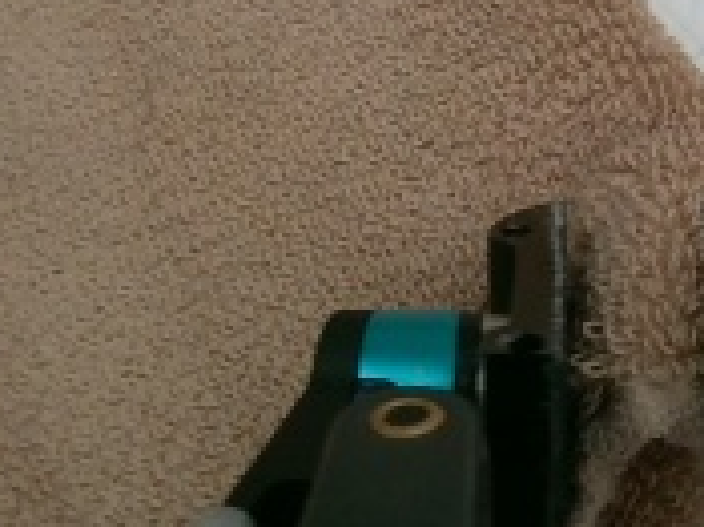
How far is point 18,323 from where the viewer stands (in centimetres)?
11.4

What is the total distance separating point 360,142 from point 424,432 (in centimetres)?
5.3

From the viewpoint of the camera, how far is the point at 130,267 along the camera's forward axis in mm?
114

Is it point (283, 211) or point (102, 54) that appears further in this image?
point (102, 54)

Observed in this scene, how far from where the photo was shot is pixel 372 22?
0.12 metres

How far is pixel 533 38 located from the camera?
0.362 feet

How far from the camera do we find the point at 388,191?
0.352ft

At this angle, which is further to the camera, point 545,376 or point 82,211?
point 82,211

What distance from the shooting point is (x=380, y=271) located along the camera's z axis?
0.334ft

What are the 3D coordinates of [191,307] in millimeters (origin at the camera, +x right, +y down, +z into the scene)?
(-18, 5, 107)

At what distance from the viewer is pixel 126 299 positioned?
111mm

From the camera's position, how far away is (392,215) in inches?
4.13

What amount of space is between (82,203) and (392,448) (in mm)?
70

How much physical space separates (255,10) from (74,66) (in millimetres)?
27

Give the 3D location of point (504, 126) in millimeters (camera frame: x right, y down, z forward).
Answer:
(19, -17, 106)

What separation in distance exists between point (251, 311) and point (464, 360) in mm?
33

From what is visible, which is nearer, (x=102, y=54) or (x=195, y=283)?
(x=195, y=283)
